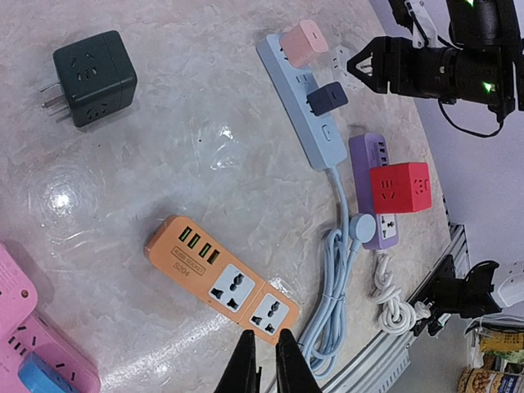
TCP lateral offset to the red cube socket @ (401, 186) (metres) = right: 0.163
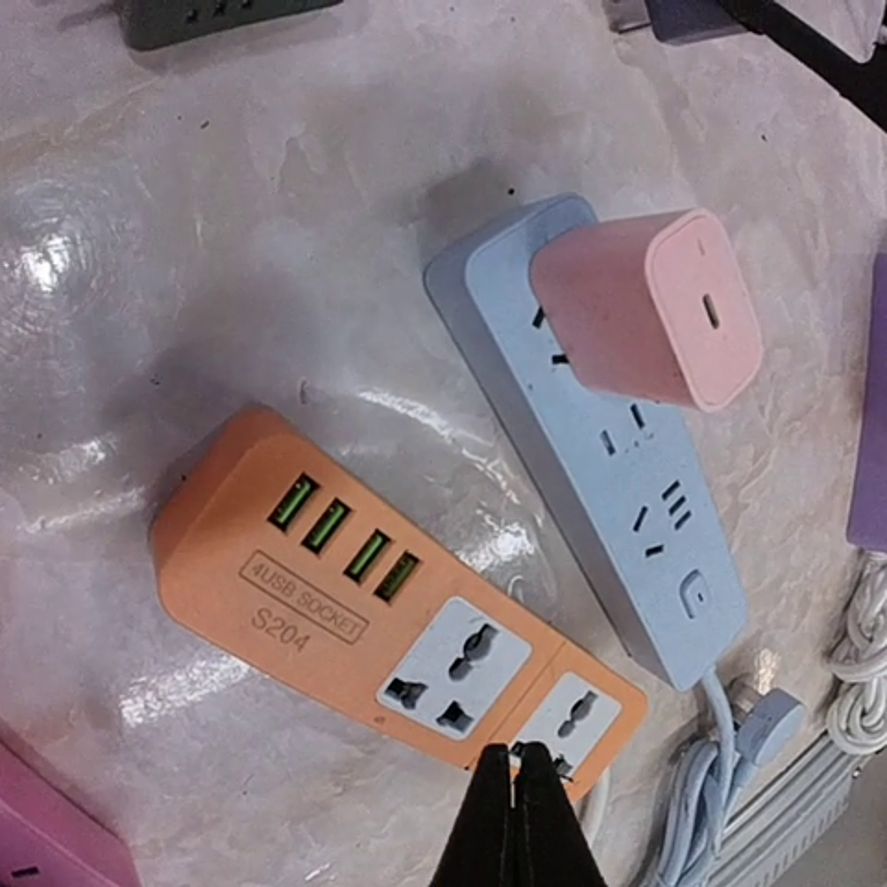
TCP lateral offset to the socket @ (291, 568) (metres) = left: 0.047
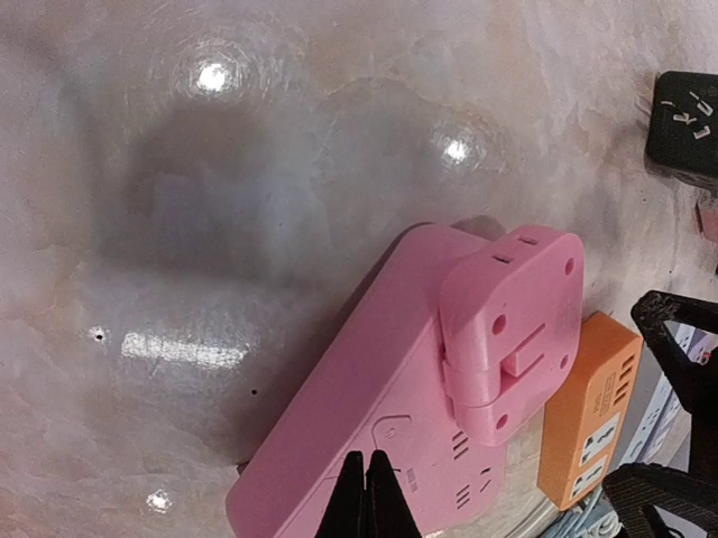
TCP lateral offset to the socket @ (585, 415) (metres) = right: 0.120
